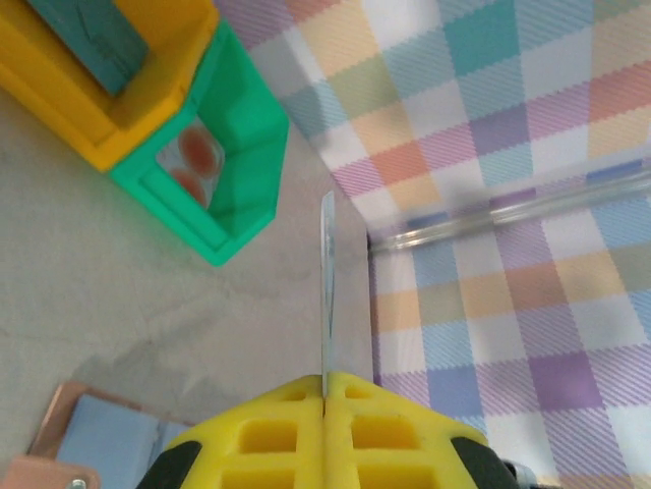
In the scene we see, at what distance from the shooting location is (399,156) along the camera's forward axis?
2.373 ft

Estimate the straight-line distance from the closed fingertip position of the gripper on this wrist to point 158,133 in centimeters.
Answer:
23.4

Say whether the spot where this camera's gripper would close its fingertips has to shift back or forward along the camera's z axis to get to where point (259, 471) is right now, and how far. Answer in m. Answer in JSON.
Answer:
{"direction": "back", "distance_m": 0.036}

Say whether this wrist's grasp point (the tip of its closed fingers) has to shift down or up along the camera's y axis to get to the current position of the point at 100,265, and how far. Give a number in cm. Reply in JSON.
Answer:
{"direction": "up", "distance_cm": 2.2}

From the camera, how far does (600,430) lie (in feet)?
1.93

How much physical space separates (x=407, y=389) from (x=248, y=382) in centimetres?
45.0

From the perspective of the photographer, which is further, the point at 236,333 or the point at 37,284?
the point at 236,333

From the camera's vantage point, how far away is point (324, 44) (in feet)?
1.81

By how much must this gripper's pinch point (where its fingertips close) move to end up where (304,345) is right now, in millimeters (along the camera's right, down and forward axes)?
(-20, 91, 414)

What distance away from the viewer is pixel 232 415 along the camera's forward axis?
0.07 meters

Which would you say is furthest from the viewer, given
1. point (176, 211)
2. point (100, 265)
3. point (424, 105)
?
point (424, 105)

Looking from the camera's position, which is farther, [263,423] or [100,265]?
[100,265]

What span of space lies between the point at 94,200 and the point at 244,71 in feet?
0.63

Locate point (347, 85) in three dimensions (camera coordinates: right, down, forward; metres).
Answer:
(0.042, -0.244, 0.605)

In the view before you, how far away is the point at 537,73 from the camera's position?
583 millimetres

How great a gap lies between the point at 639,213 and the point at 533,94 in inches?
12.78

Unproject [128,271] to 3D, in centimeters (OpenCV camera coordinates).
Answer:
(-14.2, 1.9, 29.5)

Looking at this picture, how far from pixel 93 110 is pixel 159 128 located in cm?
4.0

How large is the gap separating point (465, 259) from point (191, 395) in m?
0.66

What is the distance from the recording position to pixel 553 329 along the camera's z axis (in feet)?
2.25

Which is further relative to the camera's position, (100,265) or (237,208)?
(237,208)

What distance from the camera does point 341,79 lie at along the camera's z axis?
59.9 centimetres

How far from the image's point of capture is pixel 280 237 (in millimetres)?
518

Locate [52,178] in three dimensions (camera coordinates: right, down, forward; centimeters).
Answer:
(-17.5, -4.4, 25.9)

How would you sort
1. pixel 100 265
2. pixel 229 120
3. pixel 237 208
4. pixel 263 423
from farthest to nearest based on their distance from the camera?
1. pixel 229 120
2. pixel 237 208
3. pixel 100 265
4. pixel 263 423

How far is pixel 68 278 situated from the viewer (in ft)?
0.83

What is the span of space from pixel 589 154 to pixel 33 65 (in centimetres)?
81.0
